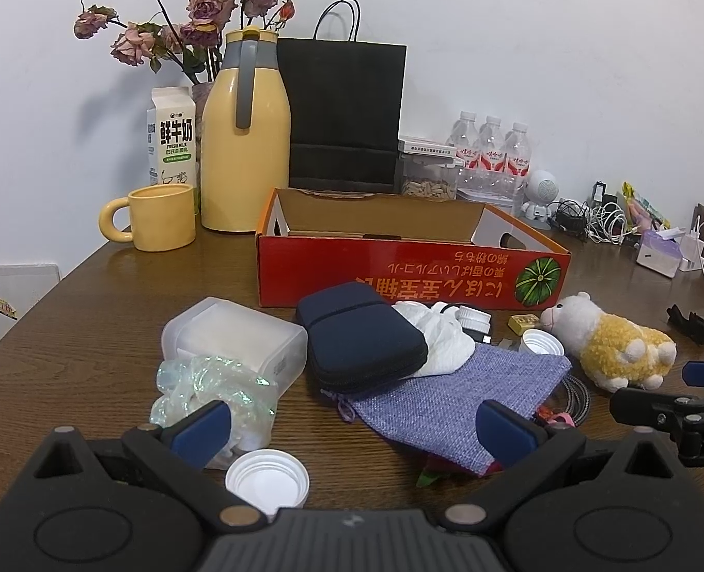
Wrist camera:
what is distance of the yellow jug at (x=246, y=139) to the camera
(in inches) Looks like 19.5 in.
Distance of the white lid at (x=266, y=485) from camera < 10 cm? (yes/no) no
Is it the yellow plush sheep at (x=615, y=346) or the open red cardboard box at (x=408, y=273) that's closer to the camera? Pretty sure it's the yellow plush sheep.
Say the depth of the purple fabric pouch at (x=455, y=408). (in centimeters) The depth is 19.9 cm.
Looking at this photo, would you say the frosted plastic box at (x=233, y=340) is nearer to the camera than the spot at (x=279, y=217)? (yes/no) yes
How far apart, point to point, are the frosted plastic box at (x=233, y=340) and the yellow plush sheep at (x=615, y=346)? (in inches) 11.1 in
